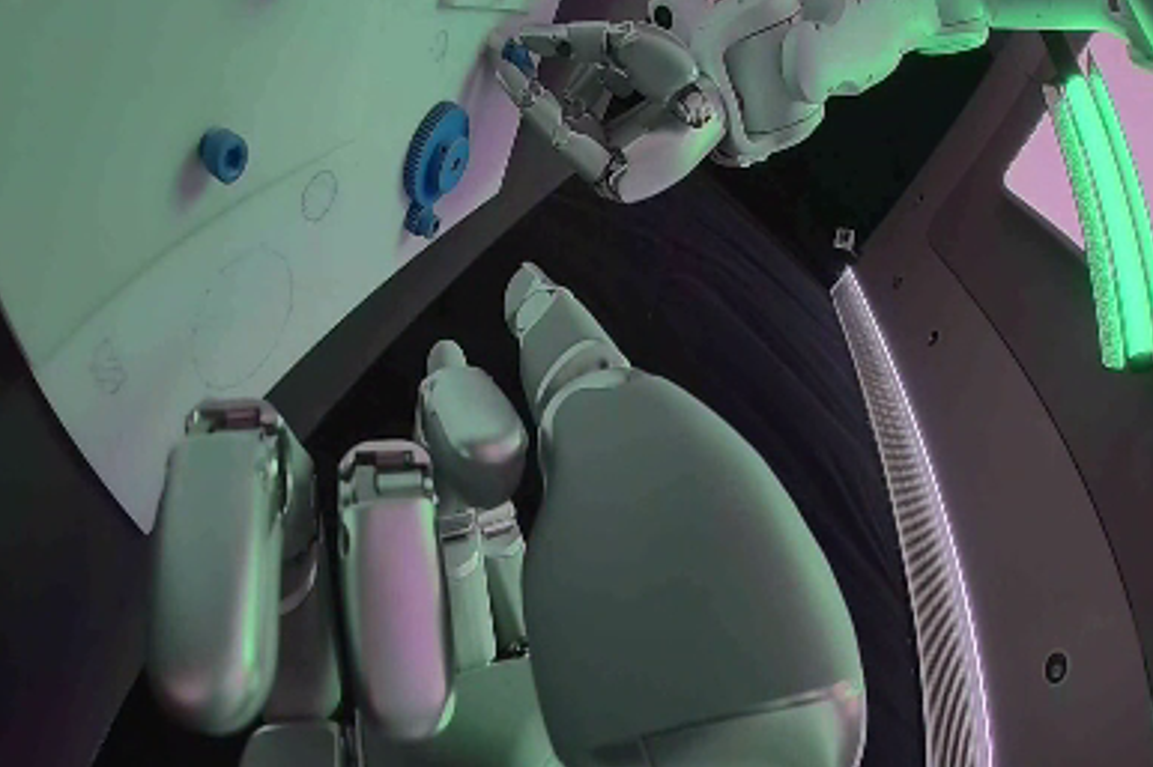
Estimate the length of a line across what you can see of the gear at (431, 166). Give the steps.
Actual size ≈ 6.2 cm
Edge pixels: (413, 204), (461, 108)
Apparent size = √((461 - 413)² + (204 - 108)²) = 107 px
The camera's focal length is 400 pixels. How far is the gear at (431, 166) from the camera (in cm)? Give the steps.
Distance from the camera = focal length · actual size / apparent size = 400 · 6.2 / 107 = 23.2 cm
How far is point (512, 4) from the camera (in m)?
0.21
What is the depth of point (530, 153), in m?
0.45
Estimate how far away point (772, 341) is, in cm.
157.0
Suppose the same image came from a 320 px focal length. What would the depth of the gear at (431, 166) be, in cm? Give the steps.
Distance from the camera = focal length · actual size / apparent size = 320 · 6.2 / 107 = 18.5 cm
